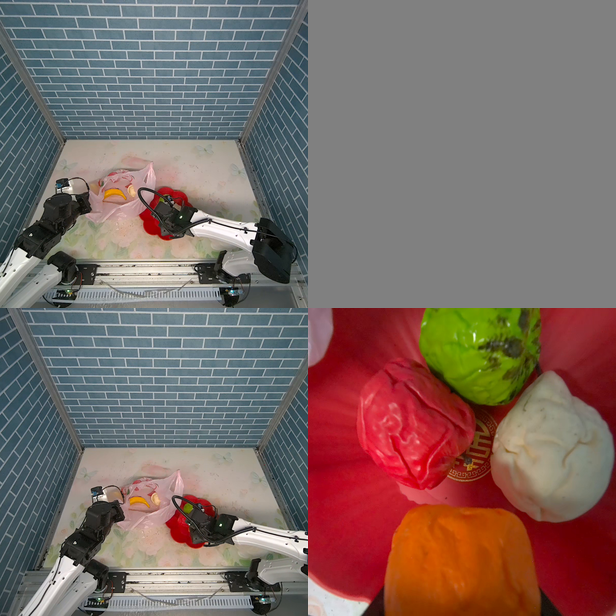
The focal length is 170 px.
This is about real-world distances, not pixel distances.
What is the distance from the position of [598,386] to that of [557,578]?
0.126 metres

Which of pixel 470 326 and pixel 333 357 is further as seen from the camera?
pixel 333 357

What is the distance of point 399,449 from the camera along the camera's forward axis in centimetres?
8.9

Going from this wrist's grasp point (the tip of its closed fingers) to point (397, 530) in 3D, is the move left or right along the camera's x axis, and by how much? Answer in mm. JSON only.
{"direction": "left", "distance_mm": 23}

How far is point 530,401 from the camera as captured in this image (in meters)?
0.100

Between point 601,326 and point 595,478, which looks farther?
point 601,326

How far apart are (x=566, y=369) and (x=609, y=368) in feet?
0.079

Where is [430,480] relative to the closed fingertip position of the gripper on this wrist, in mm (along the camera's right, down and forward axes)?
(-14, -44, 7)

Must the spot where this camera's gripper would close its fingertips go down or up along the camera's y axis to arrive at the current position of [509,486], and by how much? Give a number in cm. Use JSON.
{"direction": "up", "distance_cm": 4.1}

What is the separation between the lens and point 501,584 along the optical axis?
5.7 cm

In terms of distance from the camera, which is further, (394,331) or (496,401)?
(394,331)

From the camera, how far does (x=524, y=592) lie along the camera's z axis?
0.059 meters

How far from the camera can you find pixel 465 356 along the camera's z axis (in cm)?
8.3

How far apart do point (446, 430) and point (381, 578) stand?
0.353 ft

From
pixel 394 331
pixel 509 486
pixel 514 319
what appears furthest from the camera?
pixel 394 331

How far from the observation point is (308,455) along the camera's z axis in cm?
11.6

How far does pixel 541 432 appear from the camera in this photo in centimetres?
8.9

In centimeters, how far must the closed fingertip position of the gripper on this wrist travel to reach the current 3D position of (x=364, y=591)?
6.8

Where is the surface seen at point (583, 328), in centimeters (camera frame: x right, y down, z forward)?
(7.6, -7.9, 11.6)

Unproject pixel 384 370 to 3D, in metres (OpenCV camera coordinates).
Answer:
(-0.040, -0.044, 0.090)

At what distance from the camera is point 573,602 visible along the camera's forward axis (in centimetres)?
10.9

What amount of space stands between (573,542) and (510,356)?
4.90 inches

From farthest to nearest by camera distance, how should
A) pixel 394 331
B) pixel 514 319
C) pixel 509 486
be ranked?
pixel 394 331
pixel 509 486
pixel 514 319

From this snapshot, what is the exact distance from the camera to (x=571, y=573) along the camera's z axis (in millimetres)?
119

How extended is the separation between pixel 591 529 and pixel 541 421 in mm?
86

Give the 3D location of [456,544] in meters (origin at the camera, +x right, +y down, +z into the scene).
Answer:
(-0.002, 0.027, 0.060)

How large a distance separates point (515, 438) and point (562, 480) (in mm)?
30
